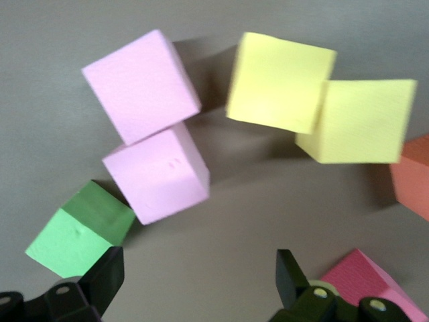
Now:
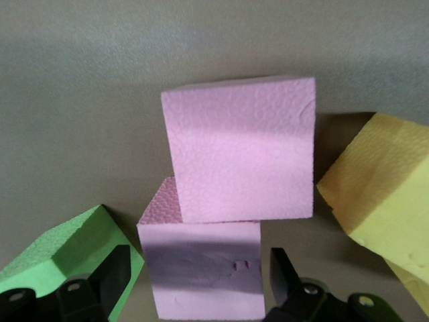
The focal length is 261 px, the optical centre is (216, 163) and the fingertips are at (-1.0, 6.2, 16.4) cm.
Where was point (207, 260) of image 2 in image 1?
[153, 168]
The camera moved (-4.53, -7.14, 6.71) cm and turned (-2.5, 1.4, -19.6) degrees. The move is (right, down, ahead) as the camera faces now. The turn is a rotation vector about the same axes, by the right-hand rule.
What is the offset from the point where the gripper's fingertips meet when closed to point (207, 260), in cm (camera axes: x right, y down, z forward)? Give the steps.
Match in image 1: (153, 168)
Lens distortion: small
Without the rotation = (153, 168) rotated by (2.5, -1.4, 19.6) degrees = (150, 134)
Shift in y = 134 − 260 = -126 px
Pixels from centre = 134 − 163 = -29 px
Depth = (focal length × move down − pixels from centre × move ahead) / shift = (261 × (-7.14) − (-29) × 6.71) / (-126) = (-1863.54 − (-194.59)) / (-126) = -1668.95 / (-126) = 13.2 cm
Right of the camera = (x − centre x) × depth / focal length = (207 − 216) × 13.2 / 261 = -0.5 cm
Down from the camera = (y − centre y) × depth / focal length = (260 − 163) × 13.2 / 261 = 4.9 cm
From the fingertips = (right, down, depth) − fingertips = (-0.5, 4.9, 13.2) − (-1.0, 6.2, 16.4) = (0.5, -1.3, -3.2) cm
Between the fingers? maybe
